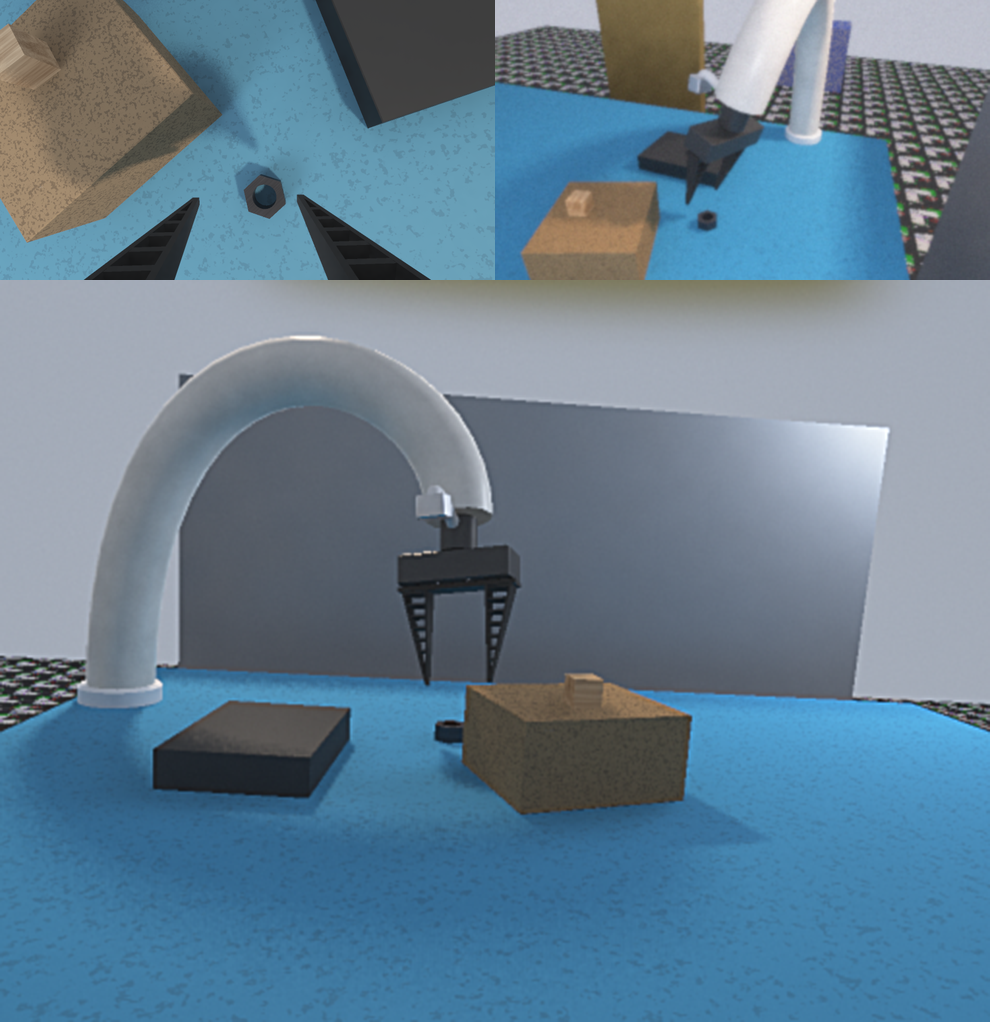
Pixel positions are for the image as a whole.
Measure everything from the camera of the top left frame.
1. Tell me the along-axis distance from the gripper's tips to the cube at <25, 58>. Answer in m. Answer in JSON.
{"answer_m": 0.010}
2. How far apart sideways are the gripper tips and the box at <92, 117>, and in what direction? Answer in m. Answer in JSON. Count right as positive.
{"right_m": -0.108}
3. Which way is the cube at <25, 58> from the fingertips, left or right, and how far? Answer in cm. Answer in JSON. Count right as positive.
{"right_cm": -14.0}
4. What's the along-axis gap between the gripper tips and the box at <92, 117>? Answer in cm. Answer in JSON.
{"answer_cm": 1.8}
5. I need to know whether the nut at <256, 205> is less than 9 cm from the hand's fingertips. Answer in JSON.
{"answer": true}
